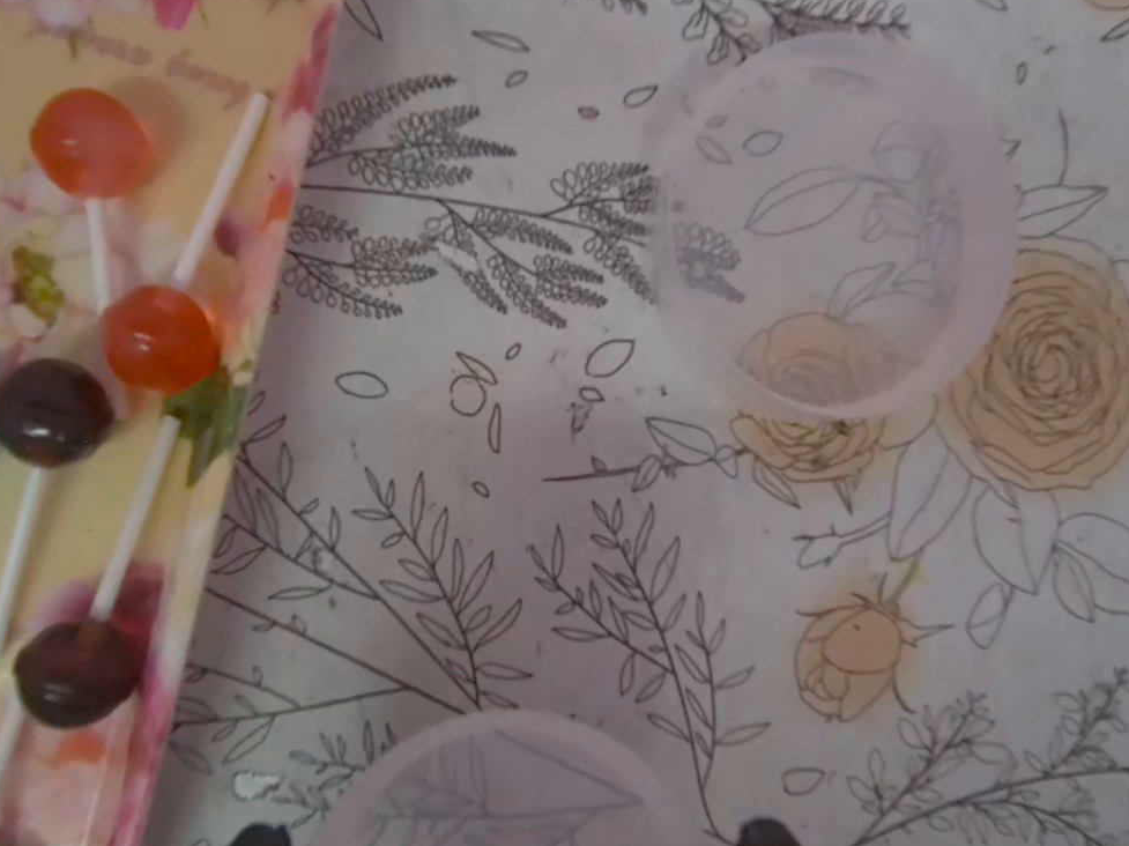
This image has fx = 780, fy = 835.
width of the lid at <834, 188> in scene	6.2 cm
the lid at <834, 188> distance from lens	13.0 cm
